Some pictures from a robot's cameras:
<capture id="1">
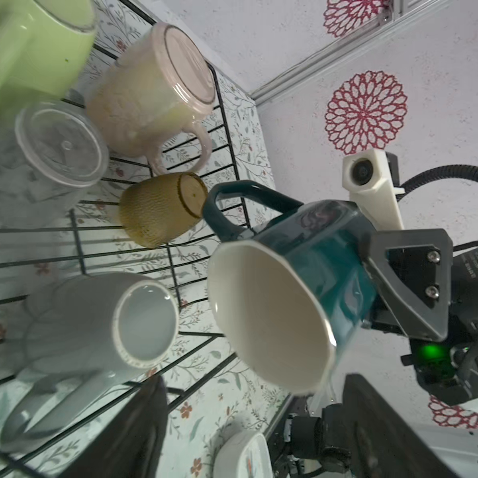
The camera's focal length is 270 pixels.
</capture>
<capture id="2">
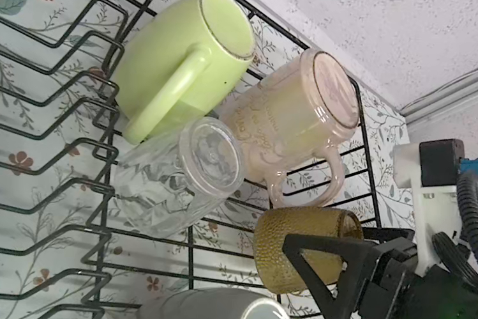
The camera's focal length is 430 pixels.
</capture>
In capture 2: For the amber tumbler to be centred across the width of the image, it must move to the left.
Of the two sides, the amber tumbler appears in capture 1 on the left.
